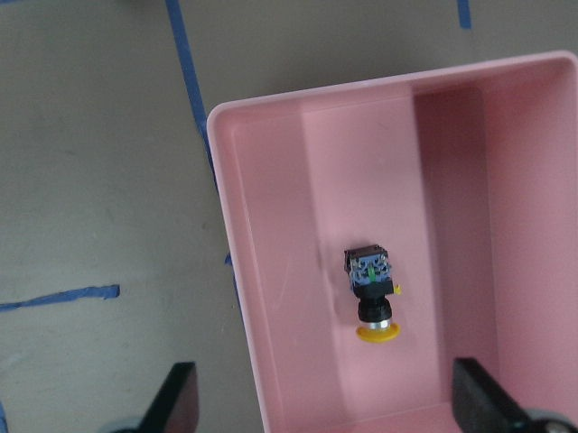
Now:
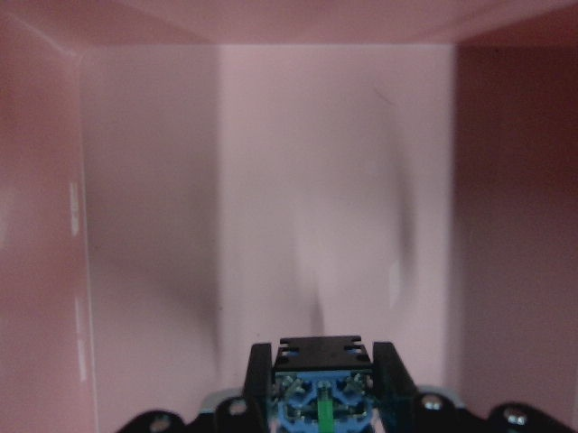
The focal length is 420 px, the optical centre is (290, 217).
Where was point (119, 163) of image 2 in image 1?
[261, 177]
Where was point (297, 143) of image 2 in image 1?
[344, 154]
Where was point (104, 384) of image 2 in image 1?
[267, 285]
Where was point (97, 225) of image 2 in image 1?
[254, 209]
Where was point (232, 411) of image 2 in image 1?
on the gripper
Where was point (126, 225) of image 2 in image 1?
[268, 206]
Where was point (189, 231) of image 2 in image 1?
[298, 204]
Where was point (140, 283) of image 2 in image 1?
[278, 233]
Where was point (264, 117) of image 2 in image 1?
[326, 144]
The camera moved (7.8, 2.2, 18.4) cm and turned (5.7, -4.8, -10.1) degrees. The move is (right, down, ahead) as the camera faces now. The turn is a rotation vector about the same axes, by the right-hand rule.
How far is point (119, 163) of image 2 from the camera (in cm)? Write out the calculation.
Same point in image 1: (261, 177)
Lens distortion: small
Corrected for the turn = (261, 177) rotated by (-5.7, 4.8, 10.1) degrees = (300, 217)
Parallax in x = 300 - 119 = 181 px
Pixels from centre = 300 - 290 = 10 px
Depth = (focal length * move right - pixels from centre * move ahead) / parallax = (420 * 7.8 - 10 * 18.4) / 181 = (3276 - 184) / 181 = 3092 / 181 = 17.1 cm
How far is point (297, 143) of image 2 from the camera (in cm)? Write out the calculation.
Same point in image 1: (344, 154)
Lens distortion: small
Corrected for the turn = (344, 154) rotated by (-5.7, 4.8, 10.1) degrees = (386, 209)
Parallax in x = 386 - 297 = 89 px
Pixels from centre = 386 - 290 = 96 px
Depth = (focal length * move right - pixels from centre * move ahead) / parallax = (420 * 7.8 - 96 * 18.4) / 89 = (3276 - 1766.4) / 89 = 1509.6 / 89 = 17.0 cm
